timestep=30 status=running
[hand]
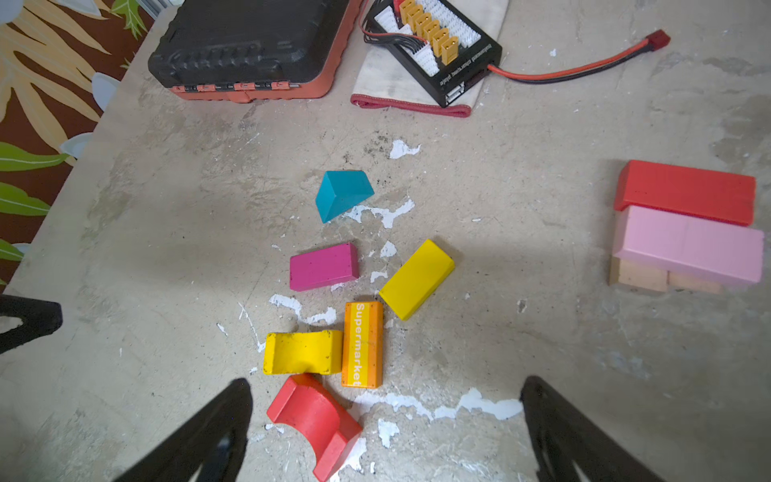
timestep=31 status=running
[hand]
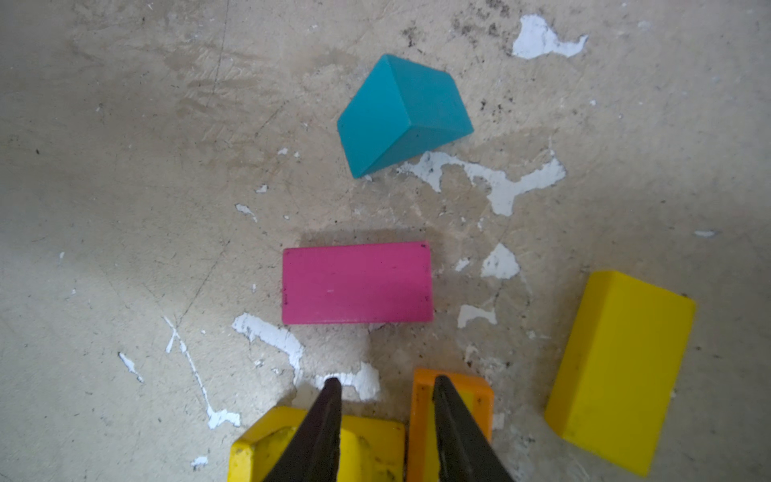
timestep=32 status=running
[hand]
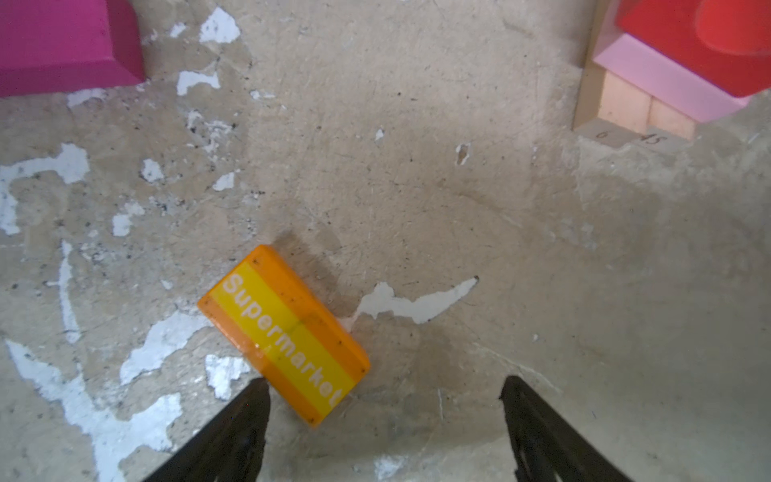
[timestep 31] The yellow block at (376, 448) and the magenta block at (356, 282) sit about 5.4 cm from each other.
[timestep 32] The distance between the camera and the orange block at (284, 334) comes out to 9.5 cm.
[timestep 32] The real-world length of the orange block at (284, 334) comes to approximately 5.7 cm.
